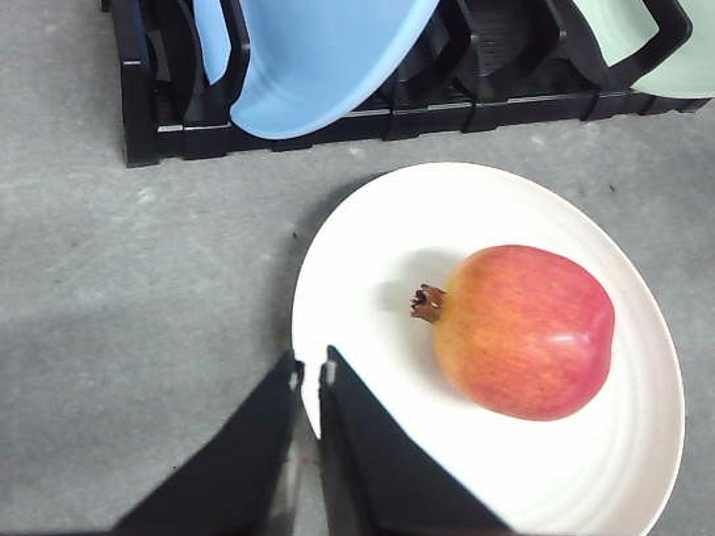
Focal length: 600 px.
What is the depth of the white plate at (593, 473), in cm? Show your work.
Actual size: about 20.5 cm
Edge pixels: (309, 250), (683, 434)
Size in the image = sqrt((683 - 309)^2 + (434 - 250)^2) = 417 px
Depth = focal length * actual size / size in the image = 600 * 20.5 / 417 = 29.5 cm
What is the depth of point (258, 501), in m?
0.07
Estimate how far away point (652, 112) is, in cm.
42.6
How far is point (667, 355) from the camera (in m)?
0.32
